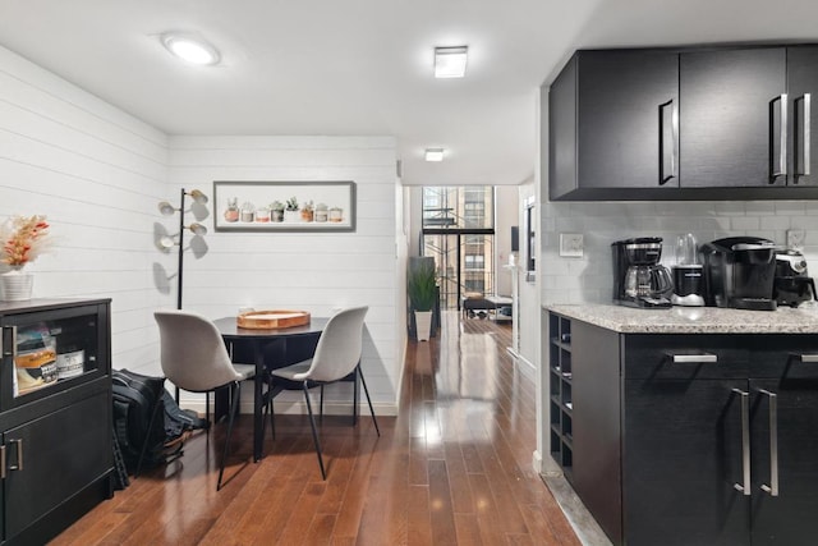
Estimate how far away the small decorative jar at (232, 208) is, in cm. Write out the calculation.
Endpoints: (232, 197), (232, 222)
Actual size ≈ 20.1 cm
Apparent size = 222 - 197 = 25 px
Focal length ≈ 420 px
Depth = focal length · actual size / apparent size = 420 · 20.1 / 25 = 337.7 cm
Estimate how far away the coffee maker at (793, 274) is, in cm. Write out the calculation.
Endpoints: (795, 249), (795, 307)
Actual size ≈ 28.9 cm
Apparent size = 307 - 249 = 58 px
Depth = focal length · actual size / apparent size = 420 · 28.9 / 58 = 209.3 cm
